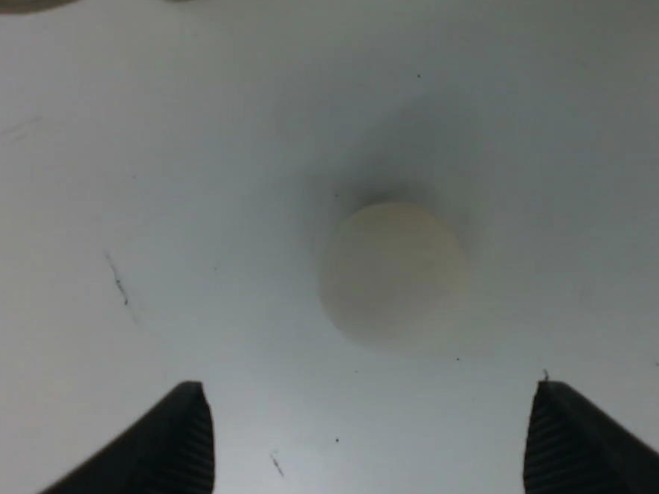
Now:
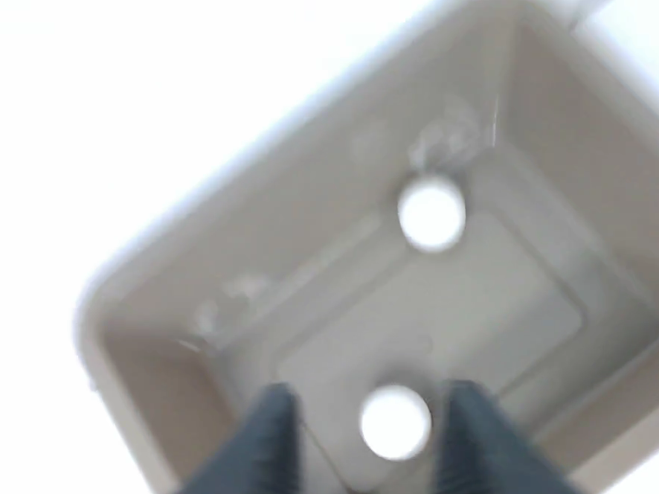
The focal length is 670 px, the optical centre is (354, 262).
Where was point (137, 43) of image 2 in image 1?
out of view
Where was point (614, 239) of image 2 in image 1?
out of view
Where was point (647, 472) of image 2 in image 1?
out of view
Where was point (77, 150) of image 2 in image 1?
out of view
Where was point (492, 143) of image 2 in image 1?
out of view
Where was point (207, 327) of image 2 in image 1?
out of view
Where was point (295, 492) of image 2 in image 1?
on the gripper
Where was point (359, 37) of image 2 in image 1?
out of view
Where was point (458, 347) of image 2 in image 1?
out of view
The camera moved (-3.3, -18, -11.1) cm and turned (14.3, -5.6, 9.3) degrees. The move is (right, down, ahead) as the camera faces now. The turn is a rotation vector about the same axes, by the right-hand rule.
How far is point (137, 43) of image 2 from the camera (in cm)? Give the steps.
Match in image 1: out of view, so can't triangulate
Estimated depth ≈ 47.0 cm
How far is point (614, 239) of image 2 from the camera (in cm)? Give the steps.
Match in image 1: out of view, so can't triangulate
Estimated depth ≈ 36.8 cm
